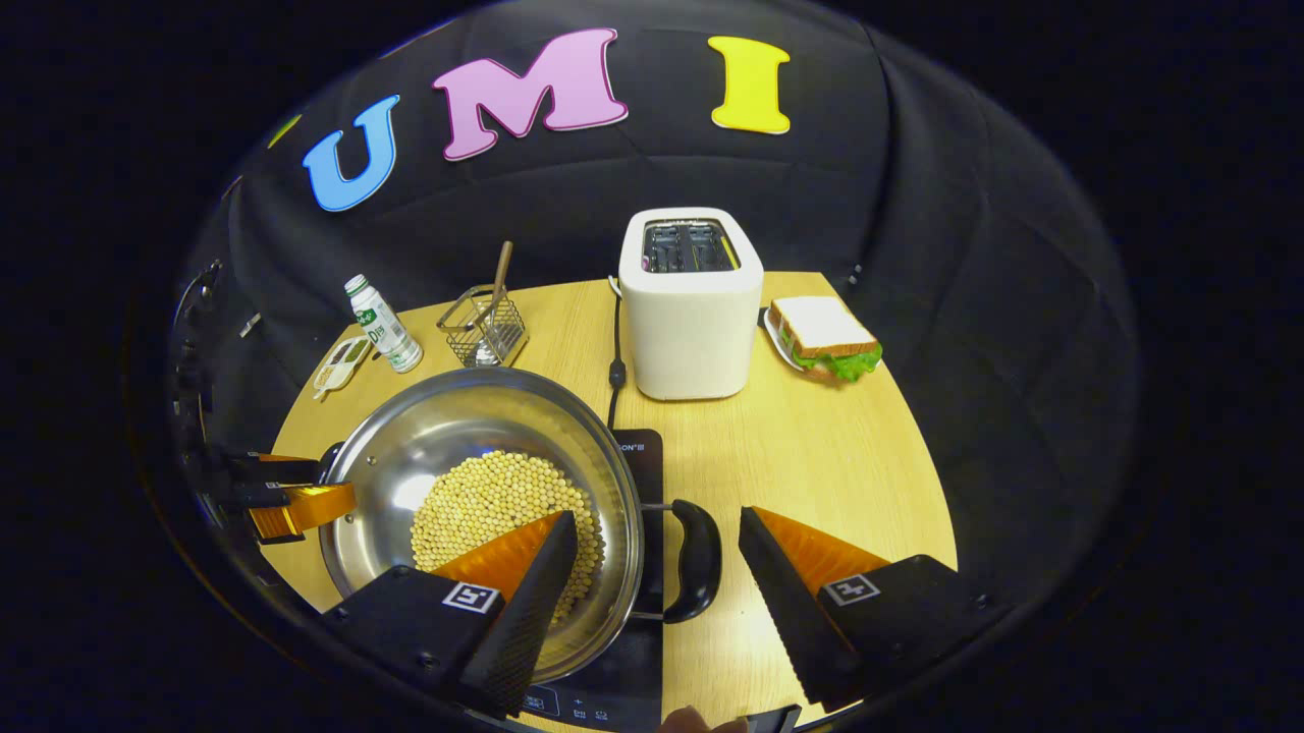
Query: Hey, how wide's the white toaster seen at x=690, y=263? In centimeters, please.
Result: 11.2
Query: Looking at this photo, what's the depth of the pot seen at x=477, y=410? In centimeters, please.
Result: 23.8
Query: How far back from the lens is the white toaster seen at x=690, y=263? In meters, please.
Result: 0.274
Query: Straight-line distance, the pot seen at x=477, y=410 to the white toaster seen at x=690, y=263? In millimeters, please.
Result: 232
